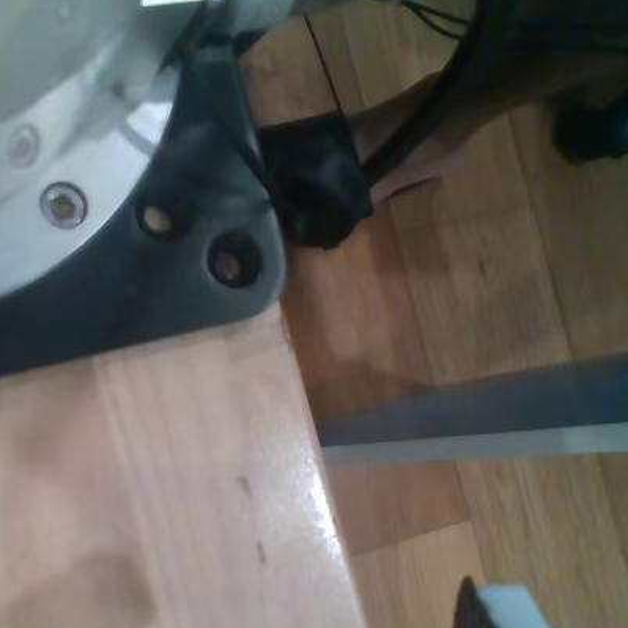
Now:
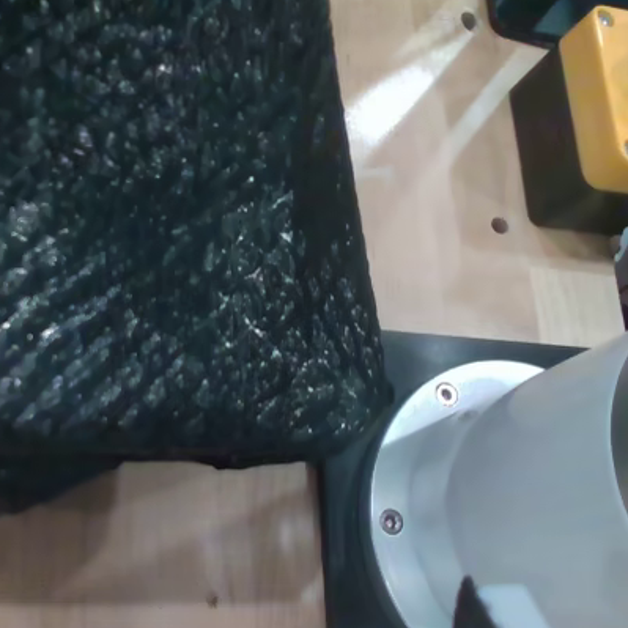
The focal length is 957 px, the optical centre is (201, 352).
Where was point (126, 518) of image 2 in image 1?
out of view
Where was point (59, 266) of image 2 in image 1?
out of view
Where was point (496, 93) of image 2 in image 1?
out of view
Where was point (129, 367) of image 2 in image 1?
out of view
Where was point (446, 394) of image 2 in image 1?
out of view
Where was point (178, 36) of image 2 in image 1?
out of view
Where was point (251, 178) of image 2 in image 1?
out of view
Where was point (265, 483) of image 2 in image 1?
out of view
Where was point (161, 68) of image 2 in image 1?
out of view
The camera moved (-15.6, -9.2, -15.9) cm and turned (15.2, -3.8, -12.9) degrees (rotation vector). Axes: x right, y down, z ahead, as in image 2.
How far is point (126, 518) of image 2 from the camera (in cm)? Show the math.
In image 1: out of view, so can't triangulate
Estimated depth ≈ 31.6 cm
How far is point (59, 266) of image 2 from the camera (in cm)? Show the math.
In image 1: out of view, so can't triangulate
Estimated depth ≈ 23.0 cm
